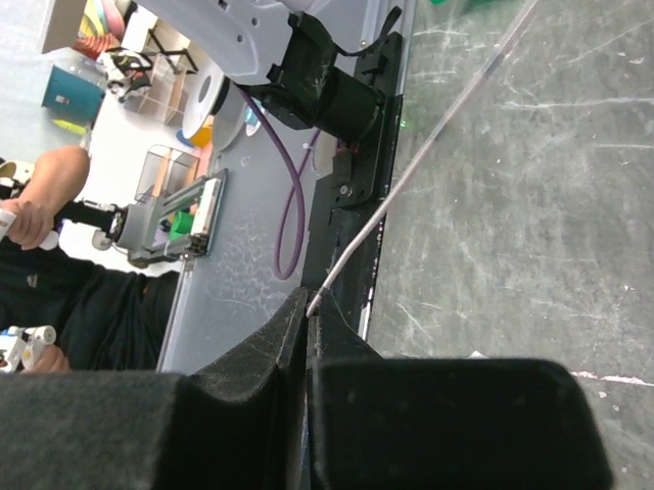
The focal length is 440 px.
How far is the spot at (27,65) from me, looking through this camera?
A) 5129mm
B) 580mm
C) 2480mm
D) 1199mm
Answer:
C)
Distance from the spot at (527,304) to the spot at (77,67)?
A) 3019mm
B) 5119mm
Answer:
A)
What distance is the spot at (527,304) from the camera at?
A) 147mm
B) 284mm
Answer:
B)
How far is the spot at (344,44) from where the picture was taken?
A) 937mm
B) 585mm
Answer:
B)
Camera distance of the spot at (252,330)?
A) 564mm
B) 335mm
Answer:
A)
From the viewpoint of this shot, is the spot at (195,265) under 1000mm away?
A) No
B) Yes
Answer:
B)
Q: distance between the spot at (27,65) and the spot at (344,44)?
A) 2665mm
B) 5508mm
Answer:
A)
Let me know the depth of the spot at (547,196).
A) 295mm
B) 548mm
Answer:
A)
